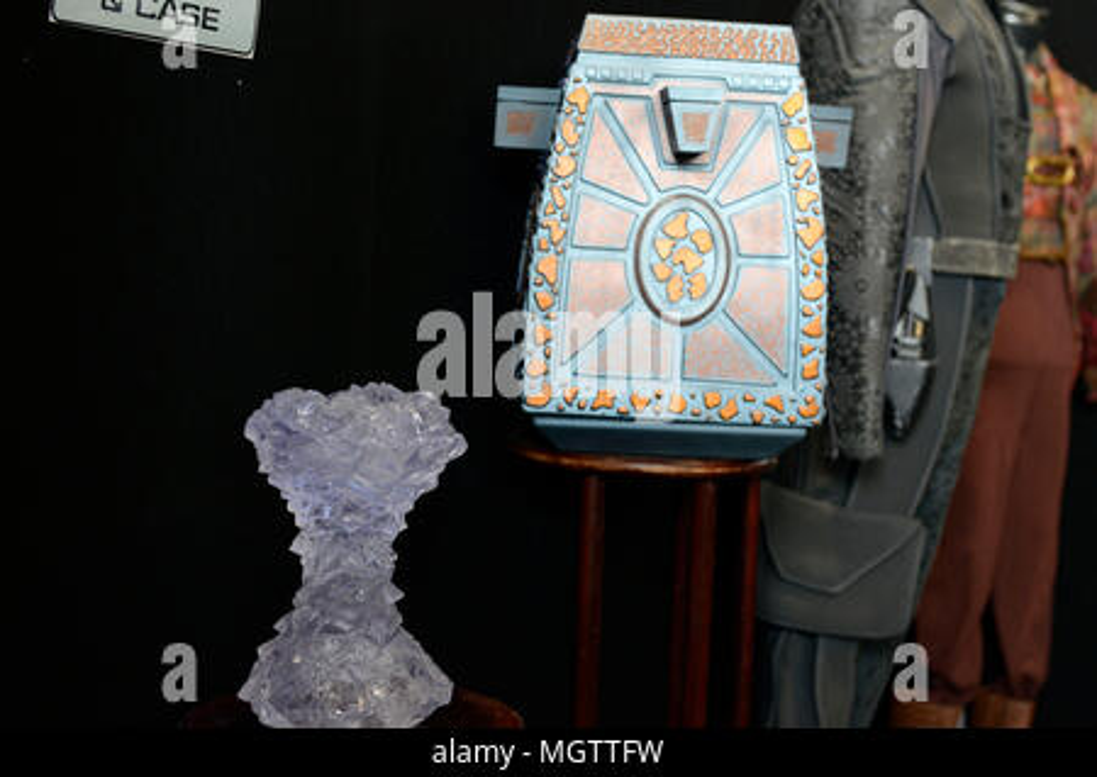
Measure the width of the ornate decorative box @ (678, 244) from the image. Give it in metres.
0.35
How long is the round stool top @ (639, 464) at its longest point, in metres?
0.32
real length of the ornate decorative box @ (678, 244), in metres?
0.51
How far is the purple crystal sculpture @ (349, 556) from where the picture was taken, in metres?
2.00
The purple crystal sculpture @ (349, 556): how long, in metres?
0.36
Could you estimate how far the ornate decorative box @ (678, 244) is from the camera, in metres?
2.24
